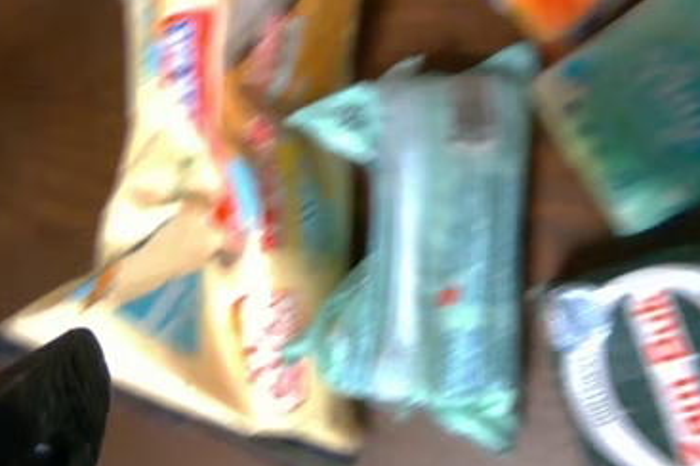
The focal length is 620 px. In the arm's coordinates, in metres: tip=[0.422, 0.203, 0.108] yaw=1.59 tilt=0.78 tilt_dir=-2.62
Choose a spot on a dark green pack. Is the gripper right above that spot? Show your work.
Dark green pack: at (641, 319)
Where the gripper would land: (543, 335)
Gap right in the image ≈ 0.026 m
Gap up in the image ≈ 0.004 m
Image right, in the arm's axes = (cos(yaw), sin(yaw)) = (cos(1.59), sin(1.59)) = (-0.019, 1.000)
Image up, in the arm's axes = (-sin(yaw), cos(yaw)) = (-1.000, -0.019)
Move = gap right × image right + gap up × image up = 0.026 × (-0.019, 1.000) + 0.004 × (-1.000, -0.019) = (-0.004, 0.026) m
Goal = tip + move = (0.422, 0.203) + (-0.004, 0.026) = (0.418, 0.229) m
Distance to move = √((-0.004)² + 0.026²) = 0.026 m
Lined up (within 0.02 m)? 0.026 ≥ 0.02, so no
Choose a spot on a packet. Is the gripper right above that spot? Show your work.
Packet: at (412, 338)
Where the gripper would land: (543, 335)
Gap right in the image ≈ -0.034 m
Gap up in the image ≈ -0.001 m
Image right, in the arm's axes = (cos(yaw), sin(yaw)) = (cos(1.59), sin(1.59)) = (-0.019, 1.000)
Image up, in the arm's axes = (-sin(yaw), cos(yaw)) = (-1.000, -0.019)
Move = gap right × image right + gap up × image up = -0.034 × (-0.019, 1.000) + (-0.001) × (-1.000, -0.019) = (0.002, -0.034) m
Goal = tip + move = (0.422, 0.203) + (0.002, -0.034) = (0.424, 0.169) m
Distance to move = √(0.002² + (-0.034)²) = 0.034 m
Lined up (within 0.02 m)? 0.034 ≥ 0.02, so no
